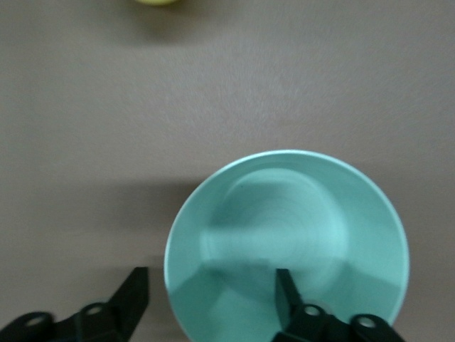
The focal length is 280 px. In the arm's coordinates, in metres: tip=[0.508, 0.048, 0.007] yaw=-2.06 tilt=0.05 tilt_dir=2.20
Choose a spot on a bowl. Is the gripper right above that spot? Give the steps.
Bowl: pixel (288, 235)
Where the gripper would land: (212, 278)
Error right in the picture: about 0.046 m
Error up in the picture: about 0.024 m
Picture right, in the arm's axes = (cos(yaw), sin(yaw)) = (cos(-2.06), sin(-2.06)) = (-0.470, -0.883)
Picture up, in the arm's axes = (-sin(yaw), cos(yaw)) = (0.883, -0.470)
Move = error right * picture right + error up * picture up = 0.046 * (-0.470, -0.883) + 0.024 * (0.883, -0.470) = (0.000, -0.052) m
New position = tip + move = (0.508, 0.048) + (0.000, -0.052) = (0.508, -0.004) m
Distance to move = sqrt(0.000^2 + (-0.052)^2) = 0.052 m
Lined up (within 0.02 m)? 0.052 >= 0.02, so no
